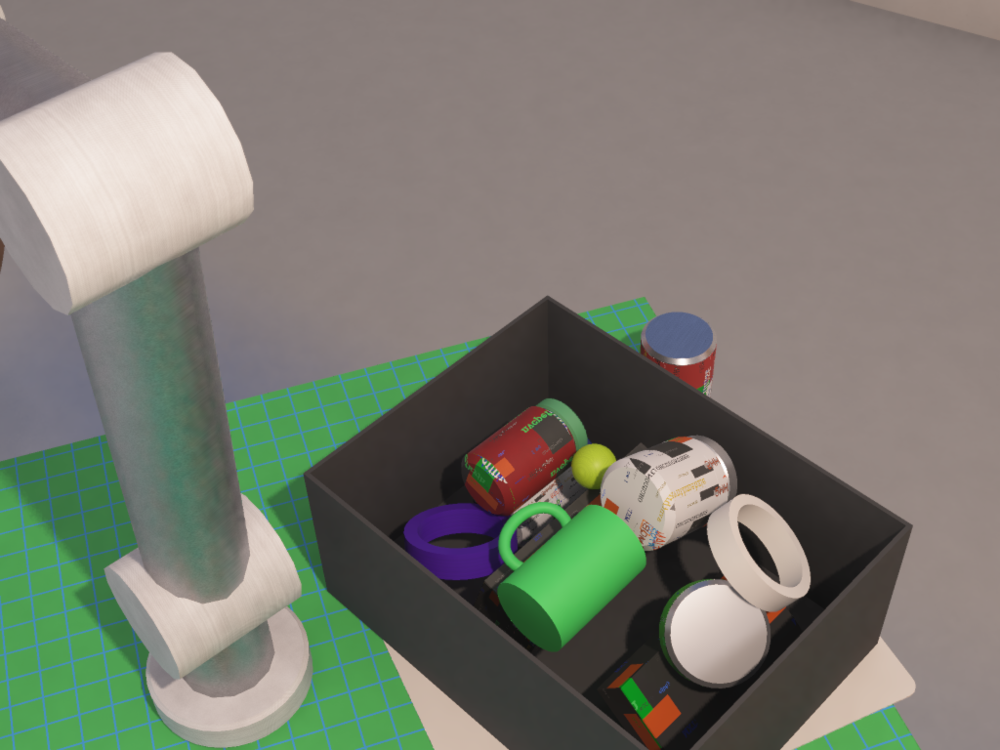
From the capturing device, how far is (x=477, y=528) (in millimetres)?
1248

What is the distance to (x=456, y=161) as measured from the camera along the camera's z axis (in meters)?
2.996

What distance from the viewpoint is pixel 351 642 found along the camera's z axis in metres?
1.239

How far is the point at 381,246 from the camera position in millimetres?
2805

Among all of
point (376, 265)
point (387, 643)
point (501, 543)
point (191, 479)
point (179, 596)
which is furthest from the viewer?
point (376, 265)

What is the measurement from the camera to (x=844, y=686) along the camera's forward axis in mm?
1191

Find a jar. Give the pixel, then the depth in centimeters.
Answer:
(669,488), 110.6 centimeters

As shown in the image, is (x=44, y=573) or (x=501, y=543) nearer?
(x=501, y=543)

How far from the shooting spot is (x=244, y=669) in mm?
1147

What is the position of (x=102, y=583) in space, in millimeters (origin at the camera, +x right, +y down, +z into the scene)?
(-374, 196, 1293)

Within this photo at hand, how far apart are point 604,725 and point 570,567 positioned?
0.145 m

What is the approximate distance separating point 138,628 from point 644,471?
1.410 ft

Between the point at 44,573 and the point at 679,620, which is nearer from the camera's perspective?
the point at 679,620

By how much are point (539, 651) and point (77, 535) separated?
468 mm

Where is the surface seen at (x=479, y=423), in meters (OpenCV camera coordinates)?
(-0.020, 0.046, 1.317)

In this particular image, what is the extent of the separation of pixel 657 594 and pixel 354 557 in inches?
11.25

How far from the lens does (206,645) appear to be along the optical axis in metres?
1.070

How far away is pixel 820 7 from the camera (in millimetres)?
3386
